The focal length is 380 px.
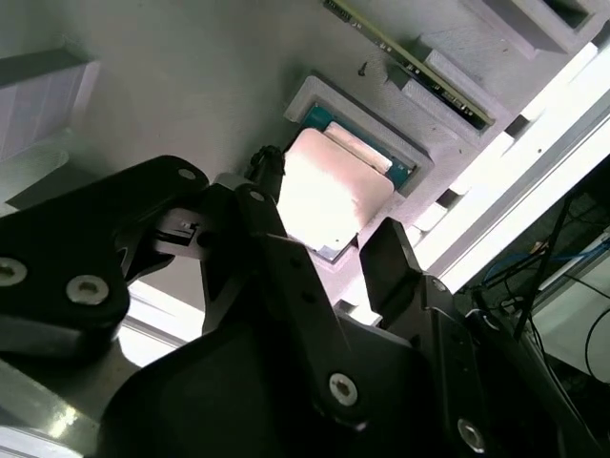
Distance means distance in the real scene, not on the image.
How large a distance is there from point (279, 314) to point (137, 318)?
0.573 ft

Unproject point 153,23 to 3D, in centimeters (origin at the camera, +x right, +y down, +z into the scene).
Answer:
(-5.3, -7.2, 13.3)

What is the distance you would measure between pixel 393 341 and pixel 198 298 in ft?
0.448

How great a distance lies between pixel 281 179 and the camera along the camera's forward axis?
0.135 meters

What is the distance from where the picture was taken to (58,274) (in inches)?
2.54

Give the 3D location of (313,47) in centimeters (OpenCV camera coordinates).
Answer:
(0.3, -6.4, 13.4)

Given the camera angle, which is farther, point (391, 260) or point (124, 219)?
point (391, 260)

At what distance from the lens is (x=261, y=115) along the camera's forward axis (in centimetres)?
14.8

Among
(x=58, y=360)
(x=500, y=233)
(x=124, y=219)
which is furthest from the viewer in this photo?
(x=500, y=233)

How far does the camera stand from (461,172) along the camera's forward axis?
15.7 centimetres

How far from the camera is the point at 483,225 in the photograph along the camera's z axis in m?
0.177

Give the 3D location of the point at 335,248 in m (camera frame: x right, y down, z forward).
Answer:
(0.014, 0.010, 0.161)

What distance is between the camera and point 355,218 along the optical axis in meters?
0.152

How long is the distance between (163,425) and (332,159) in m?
0.106

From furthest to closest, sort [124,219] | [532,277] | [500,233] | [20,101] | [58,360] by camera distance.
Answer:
[532,277] > [500,233] > [20,101] > [124,219] > [58,360]

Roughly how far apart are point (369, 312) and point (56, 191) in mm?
159

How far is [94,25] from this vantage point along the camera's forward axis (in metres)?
0.134

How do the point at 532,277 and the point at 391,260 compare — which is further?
the point at 532,277

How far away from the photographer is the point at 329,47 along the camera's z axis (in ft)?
0.440

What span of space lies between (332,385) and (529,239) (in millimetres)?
1273

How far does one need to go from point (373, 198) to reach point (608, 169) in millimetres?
1114

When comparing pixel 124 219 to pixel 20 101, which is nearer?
pixel 124 219

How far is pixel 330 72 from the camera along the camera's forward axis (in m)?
0.139
